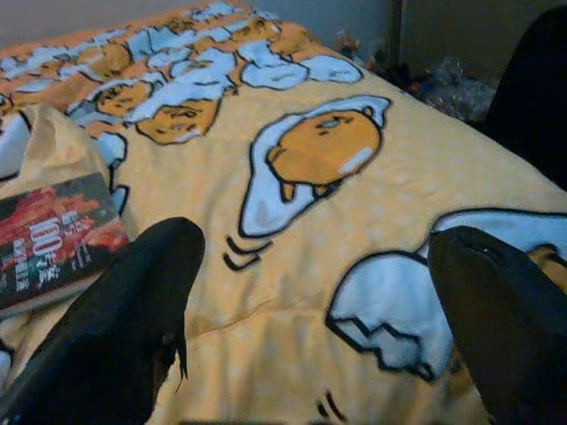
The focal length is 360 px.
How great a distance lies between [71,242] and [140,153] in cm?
16.4

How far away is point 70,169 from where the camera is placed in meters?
0.399

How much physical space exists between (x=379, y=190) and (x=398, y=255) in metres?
0.070

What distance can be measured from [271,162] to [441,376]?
0.252 meters

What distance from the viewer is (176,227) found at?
0.301ft

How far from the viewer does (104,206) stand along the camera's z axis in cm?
35.6

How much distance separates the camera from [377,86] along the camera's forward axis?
0.504 m

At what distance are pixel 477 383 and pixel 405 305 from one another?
0.683 feet

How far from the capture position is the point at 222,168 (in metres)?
0.394

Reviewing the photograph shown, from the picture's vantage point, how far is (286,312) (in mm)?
279

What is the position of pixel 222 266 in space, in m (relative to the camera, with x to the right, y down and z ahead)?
(-0.053, 0.045, 0.304)

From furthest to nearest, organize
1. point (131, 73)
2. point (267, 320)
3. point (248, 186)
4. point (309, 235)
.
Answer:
1. point (131, 73)
2. point (248, 186)
3. point (309, 235)
4. point (267, 320)

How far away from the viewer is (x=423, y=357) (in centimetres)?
28.2

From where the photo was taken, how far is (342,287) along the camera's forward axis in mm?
284

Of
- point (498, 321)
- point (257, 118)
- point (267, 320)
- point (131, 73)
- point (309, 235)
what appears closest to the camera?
point (498, 321)

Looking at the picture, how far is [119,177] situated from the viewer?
1.407 feet

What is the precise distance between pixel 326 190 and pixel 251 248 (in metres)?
0.092

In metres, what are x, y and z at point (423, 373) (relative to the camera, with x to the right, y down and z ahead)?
(0.109, 0.126, 0.284)

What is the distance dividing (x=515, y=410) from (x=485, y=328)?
0.015 metres

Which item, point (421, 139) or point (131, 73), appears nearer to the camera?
point (421, 139)

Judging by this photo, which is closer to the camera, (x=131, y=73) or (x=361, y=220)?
(x=361, y=220)

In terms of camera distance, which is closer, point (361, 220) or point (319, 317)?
point (319, 317)

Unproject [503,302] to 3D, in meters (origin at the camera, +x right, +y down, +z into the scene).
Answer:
(0.042, 0.017, 0.069)
